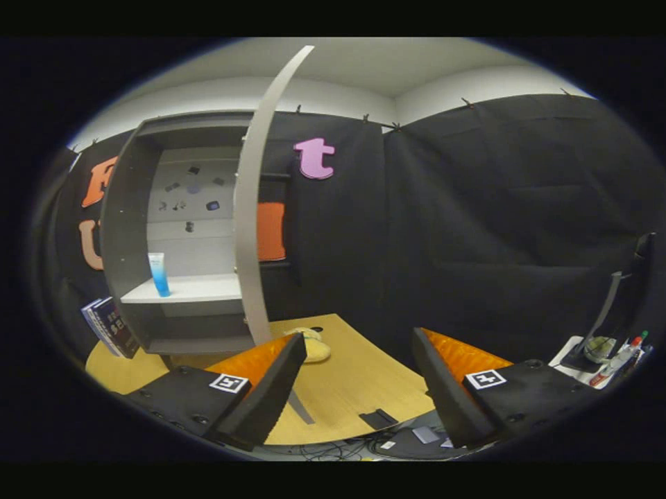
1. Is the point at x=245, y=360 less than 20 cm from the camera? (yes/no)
yes
